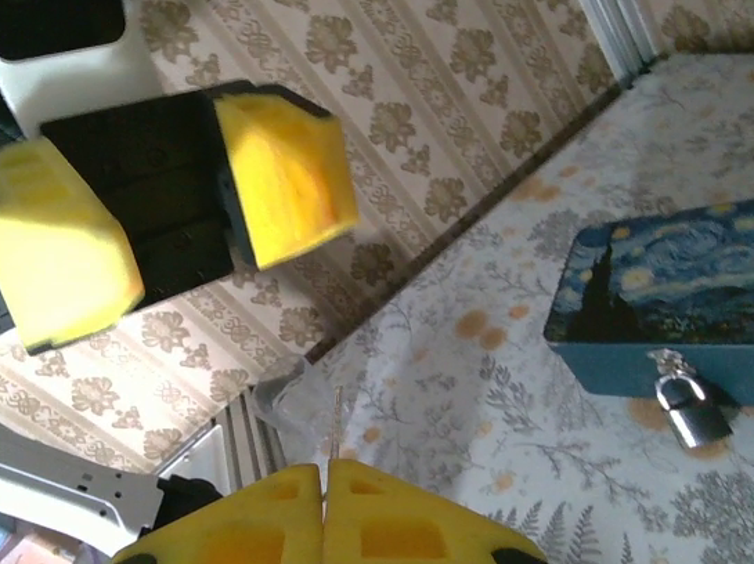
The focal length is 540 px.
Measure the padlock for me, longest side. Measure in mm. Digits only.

50

